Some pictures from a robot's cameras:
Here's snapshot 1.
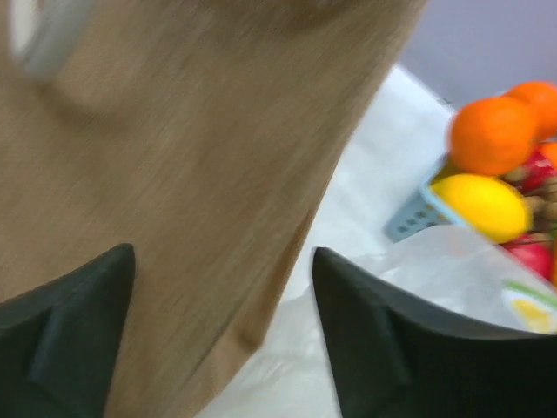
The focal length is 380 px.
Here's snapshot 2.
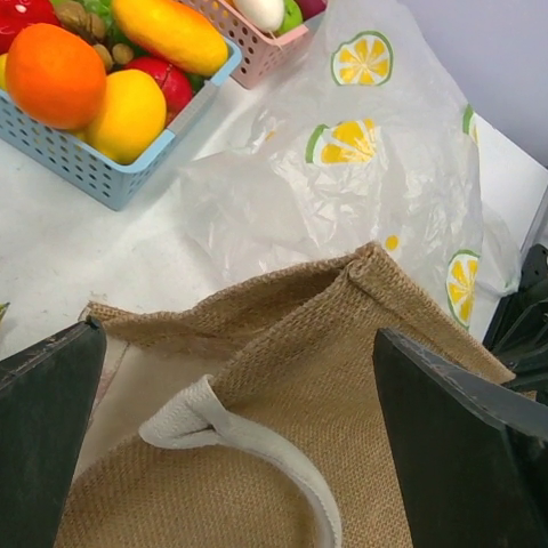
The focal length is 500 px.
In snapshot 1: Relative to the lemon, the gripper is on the left.
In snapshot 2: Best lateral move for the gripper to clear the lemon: right.
